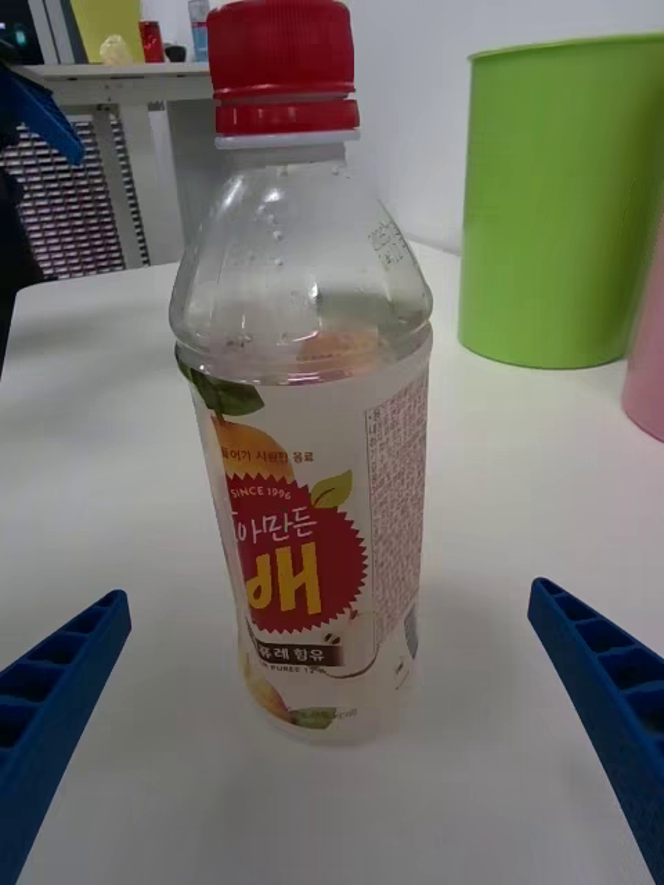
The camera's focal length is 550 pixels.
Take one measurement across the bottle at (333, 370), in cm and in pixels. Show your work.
True size ≈ 6.0 cm
Edge pixels: (183, 370), (426, 370)
Size in the image = 426 - 183 = 243 px
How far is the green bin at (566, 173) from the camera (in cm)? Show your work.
True size ≈ 21.8 cm
Edge pixels: (556, 366), (570, 41)
Size in the image = √((570 - 556)² + (366 - 41)²) = 325 px
Distance from the camera = focal length · true size / size in the image = 550 · 21.8 / 325 = 36.9 cm
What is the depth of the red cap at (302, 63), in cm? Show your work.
True size ≈ 2.9 cm
Edge pixels: (211, 69), (353, 61)
Size in the image = √((353 - 211)² + (69 - 61)²) = 142 px
Distance from the camera = focal length · true size / size in the image = 550 · 2.9 / 142 = 11.2 cm
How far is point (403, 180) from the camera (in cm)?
88.7
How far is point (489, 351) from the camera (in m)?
0.468
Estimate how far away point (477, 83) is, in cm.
39.6
